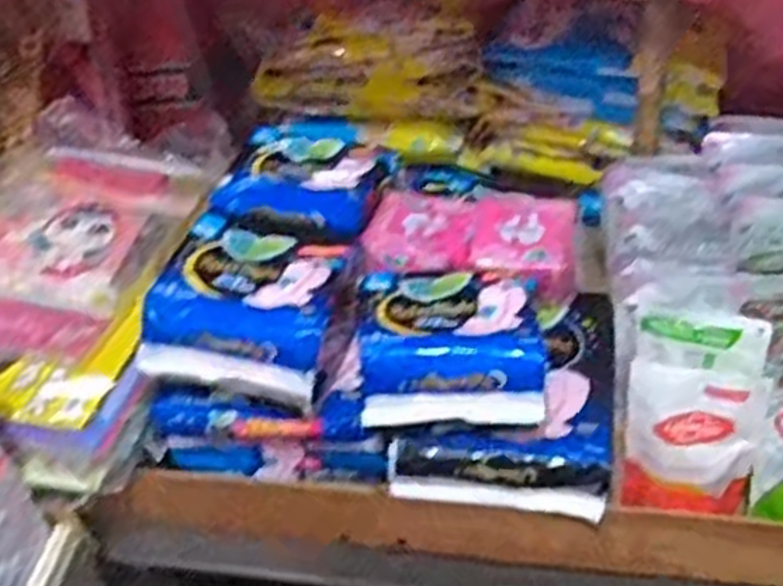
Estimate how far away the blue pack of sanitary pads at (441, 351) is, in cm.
62.4
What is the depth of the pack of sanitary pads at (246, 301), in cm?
65.9
